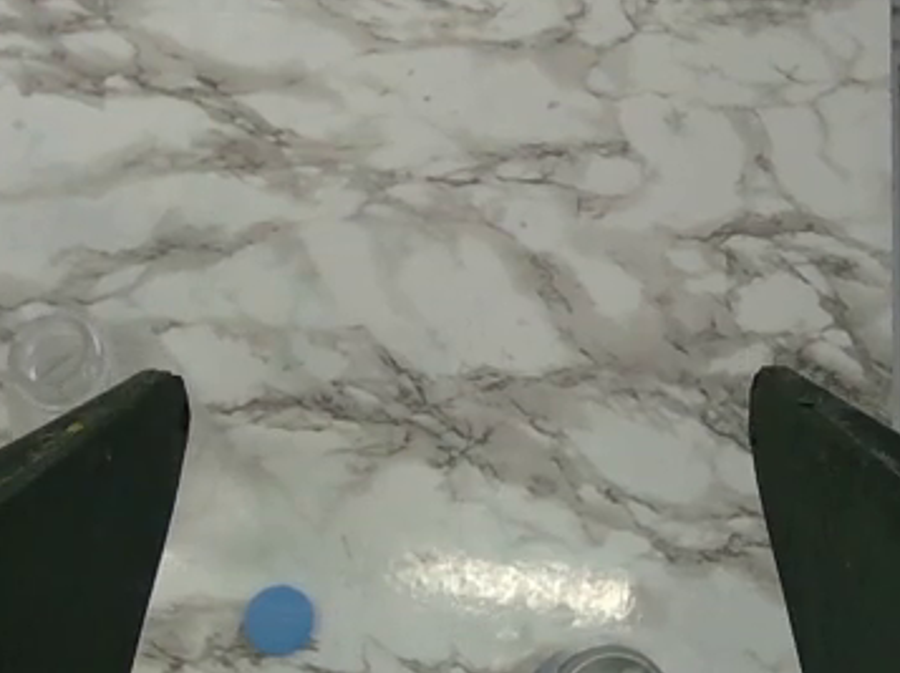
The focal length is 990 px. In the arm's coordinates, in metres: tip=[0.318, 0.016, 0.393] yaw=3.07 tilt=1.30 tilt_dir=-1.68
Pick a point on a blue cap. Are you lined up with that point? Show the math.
Blue cap: at (281, 618)
Going straight down, the gripper lands at: (391, 612)
Offset right in the picture ≈ -0.053 m
Offset up in the picture ≈ -0.004 m
Picture right, in the arm's axes = (cos(yaw), sin(yaw)) = (cos(3.07), sin(3.07)) = (-0.997, 0.072)
Picture up, in the arm's axes = (-sin(yaw), cos(yaw)) = (-0.072, -0.997)
Move = offset right * picture right + offset up * picture up = -0.053 * (-0.997, 0.072) + (-0.004) * (-0.072, -0.997) = (0.053, 0.000) m
Goal = tip + move = (0.318, 0.016) + (0.053, 0.000) = (0.371, 0.016) m
Length of the move = sqrt(0.053^2 + 0.000^2) = 0.053 m
Lined up (within 0.02 m)? 0.053 >= 0.02, so no
